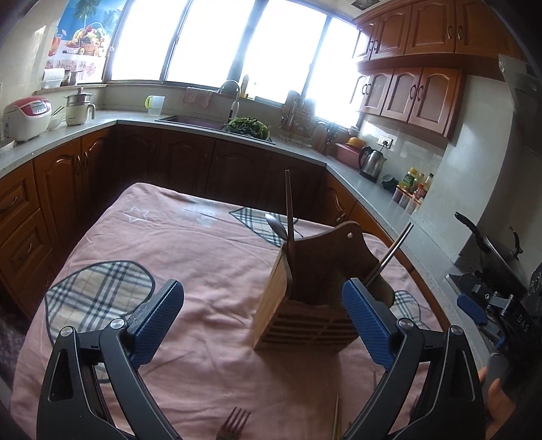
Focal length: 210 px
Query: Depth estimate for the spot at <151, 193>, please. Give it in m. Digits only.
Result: 0.47
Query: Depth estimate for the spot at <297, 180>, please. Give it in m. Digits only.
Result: 1.32
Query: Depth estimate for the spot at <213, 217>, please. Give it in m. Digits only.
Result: 0.48
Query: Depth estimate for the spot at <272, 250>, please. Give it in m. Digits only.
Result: 0.43
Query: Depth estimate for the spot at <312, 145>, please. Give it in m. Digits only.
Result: 1.58
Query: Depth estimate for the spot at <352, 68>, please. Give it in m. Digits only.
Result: 1.37
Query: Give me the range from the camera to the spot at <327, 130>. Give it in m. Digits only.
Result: 1.51
